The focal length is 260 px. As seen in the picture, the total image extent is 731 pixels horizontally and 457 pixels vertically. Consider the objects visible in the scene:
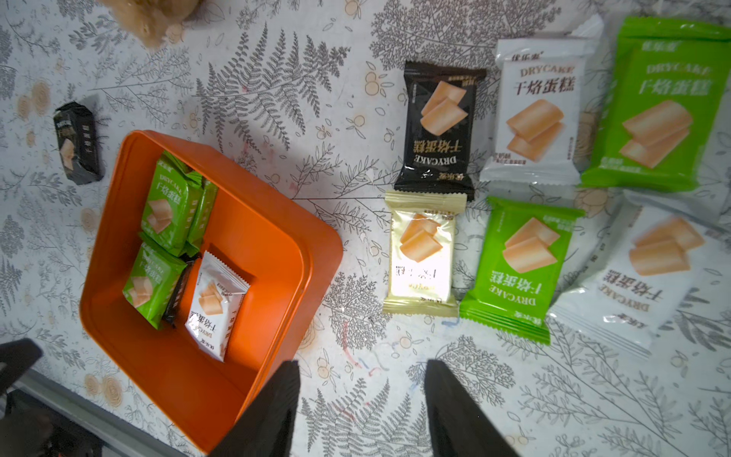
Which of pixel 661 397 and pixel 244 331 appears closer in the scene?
pixel 661 397

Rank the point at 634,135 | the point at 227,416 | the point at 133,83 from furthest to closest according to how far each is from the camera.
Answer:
the point at 133,83 → the point at 227,416 → the point at 634,135

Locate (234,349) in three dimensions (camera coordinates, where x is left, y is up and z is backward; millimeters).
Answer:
(127, -112, -255)

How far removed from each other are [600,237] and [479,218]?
71 mm

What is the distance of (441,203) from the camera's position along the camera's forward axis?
6.80 inches

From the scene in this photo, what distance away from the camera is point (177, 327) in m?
0.273

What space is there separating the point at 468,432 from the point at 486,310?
12.6 cm

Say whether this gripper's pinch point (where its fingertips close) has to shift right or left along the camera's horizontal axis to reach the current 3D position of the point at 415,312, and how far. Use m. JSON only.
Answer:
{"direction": "right", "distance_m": 0.038}

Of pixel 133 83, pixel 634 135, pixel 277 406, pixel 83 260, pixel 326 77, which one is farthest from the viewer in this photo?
pixel 83 260

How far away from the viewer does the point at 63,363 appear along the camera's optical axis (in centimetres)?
35.1

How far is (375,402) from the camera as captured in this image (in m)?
0.215

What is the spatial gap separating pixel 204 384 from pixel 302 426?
0.101 m

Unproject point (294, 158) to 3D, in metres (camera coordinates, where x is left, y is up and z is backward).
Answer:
(0.058, 0.056, -0.221)

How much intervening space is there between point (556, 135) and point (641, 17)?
0.220 feet

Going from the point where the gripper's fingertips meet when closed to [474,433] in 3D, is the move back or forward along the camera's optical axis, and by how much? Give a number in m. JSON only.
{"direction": "back", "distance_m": 0.033}

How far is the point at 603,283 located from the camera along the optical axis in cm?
14.9

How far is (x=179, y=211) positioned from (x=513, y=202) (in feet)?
0.859

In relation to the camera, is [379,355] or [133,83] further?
[133,83]

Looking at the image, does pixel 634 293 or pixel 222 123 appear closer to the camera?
pixel 634 293

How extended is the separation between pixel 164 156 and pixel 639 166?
34.0 centimetres

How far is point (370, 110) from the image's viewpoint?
0.198m

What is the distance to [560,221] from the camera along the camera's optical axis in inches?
6.02

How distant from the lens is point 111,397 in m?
0.324

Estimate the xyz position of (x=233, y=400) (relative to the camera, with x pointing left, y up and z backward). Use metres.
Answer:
(0.123, -0.154, -0.245)

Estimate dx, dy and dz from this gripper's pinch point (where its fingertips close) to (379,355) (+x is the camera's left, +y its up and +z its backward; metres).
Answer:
(-0.014, -0.047, -0.116)

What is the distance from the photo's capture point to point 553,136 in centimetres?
15.1

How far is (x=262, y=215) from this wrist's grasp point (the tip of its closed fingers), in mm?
110
